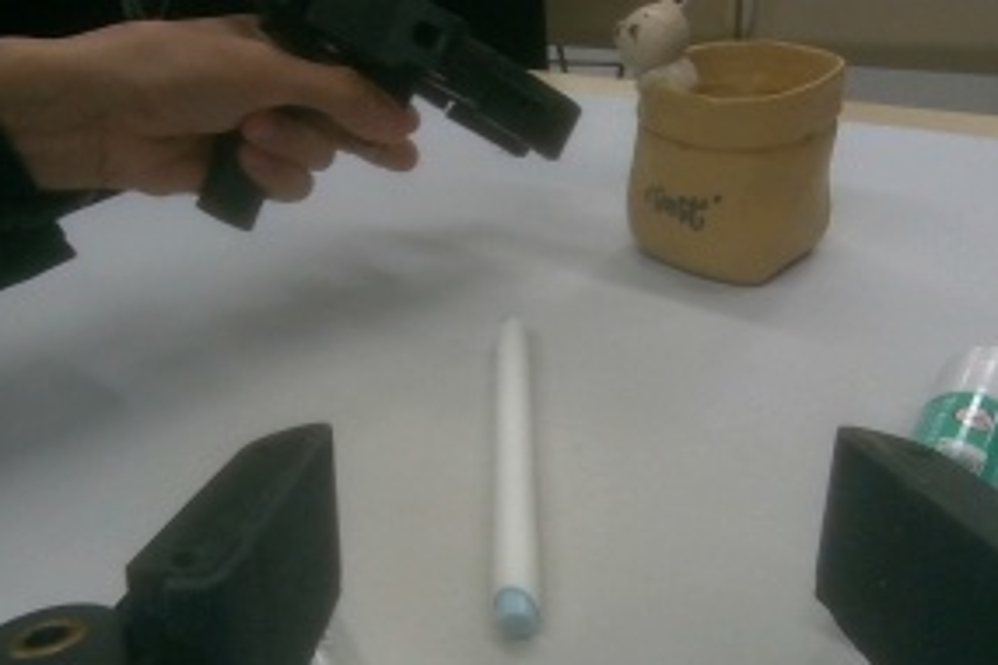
Moving the tan cup away from the photo's centre by pushing: which side is the pusher on, right or left?
a: right
b: left
b
Placing a thin print of this photo face down on a lightbox and looking down through the paper, which side would the tan cup appear on: right or left?
a: left
b: right
a
